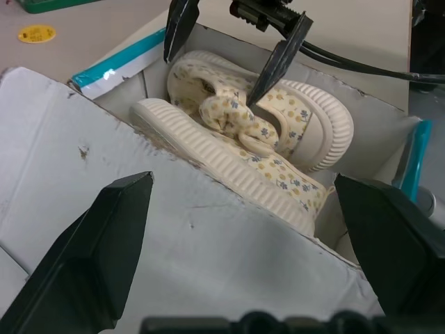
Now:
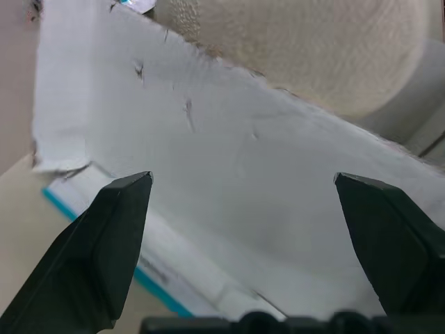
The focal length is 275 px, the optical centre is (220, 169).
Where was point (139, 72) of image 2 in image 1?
moved
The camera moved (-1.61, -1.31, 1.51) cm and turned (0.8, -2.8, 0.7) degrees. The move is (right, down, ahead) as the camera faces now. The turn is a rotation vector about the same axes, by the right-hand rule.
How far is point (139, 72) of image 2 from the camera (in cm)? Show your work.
In image 1: it moved, so can't triangulate
Depth by eye ≈ 16.0 cm
